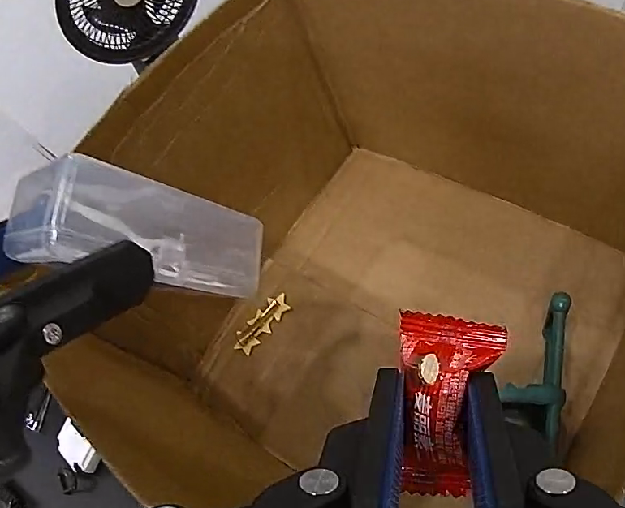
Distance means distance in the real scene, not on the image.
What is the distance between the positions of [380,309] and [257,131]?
0.533 feet

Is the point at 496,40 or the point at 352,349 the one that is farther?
the point at 352,349

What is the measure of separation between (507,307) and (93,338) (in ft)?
0.96

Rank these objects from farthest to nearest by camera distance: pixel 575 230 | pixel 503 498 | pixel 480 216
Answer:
pixel 480 216 → pixel 575 230 → pixel 503 498

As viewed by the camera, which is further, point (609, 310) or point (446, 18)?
point (609, 310)

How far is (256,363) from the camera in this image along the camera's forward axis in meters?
0.39

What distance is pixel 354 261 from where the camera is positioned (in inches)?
15.89

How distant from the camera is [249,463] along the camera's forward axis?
0.28 meters

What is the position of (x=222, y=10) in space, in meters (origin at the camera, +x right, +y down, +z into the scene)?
(-0.063, -0.149, 0.284)

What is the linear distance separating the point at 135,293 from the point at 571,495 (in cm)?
11.8

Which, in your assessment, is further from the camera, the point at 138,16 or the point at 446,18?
the point at 138,16

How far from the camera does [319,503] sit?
0.238 feet

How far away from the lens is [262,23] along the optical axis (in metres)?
0.32

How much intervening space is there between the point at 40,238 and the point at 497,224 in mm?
333

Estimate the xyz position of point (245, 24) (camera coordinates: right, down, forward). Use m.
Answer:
(-0.050, -0.149, 0.305)

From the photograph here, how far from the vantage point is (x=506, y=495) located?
71 millimetres

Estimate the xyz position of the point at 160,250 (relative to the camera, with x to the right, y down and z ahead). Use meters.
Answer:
(-0.047, -0.001, 0.149)

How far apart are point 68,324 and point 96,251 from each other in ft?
0.08

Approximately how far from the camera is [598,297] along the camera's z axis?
0.32 meters

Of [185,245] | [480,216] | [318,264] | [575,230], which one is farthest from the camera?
[318,264]

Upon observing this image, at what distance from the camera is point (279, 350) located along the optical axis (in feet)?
1.27

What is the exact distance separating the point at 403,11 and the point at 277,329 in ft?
0.83

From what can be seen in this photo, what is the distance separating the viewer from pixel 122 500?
0.39m
